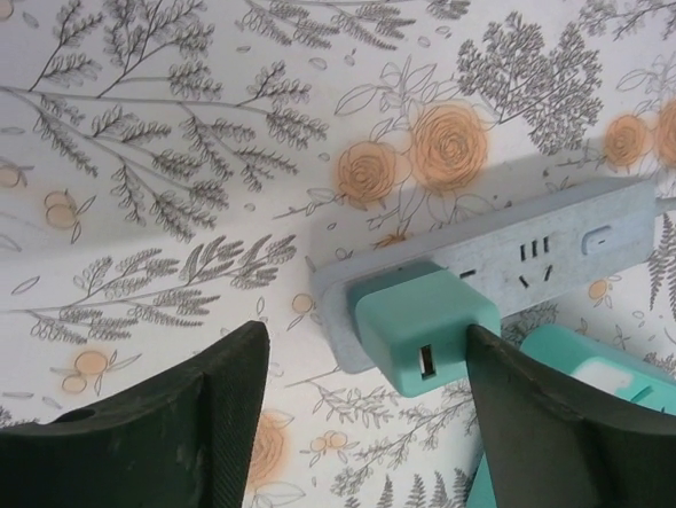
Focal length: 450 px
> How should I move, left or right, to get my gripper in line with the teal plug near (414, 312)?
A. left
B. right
B.
